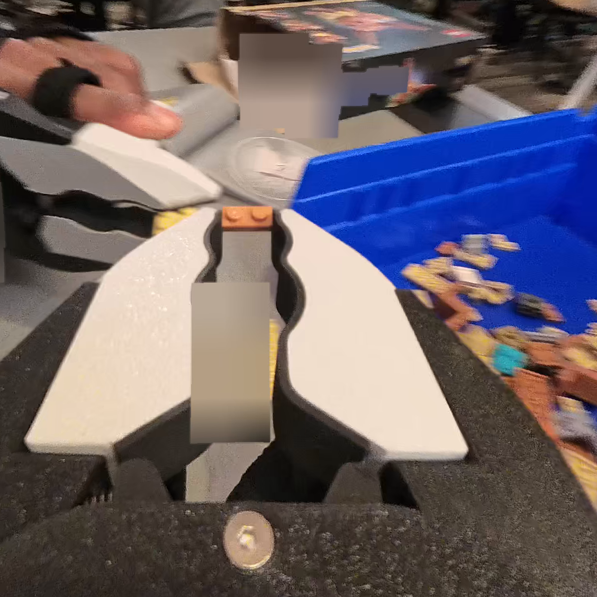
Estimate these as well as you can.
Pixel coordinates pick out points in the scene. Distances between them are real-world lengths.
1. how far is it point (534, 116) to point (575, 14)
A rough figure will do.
I'd say 145 inches.
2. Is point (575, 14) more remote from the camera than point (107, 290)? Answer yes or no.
yes
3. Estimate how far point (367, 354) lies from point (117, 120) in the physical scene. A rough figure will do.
Roughly 5 inches.
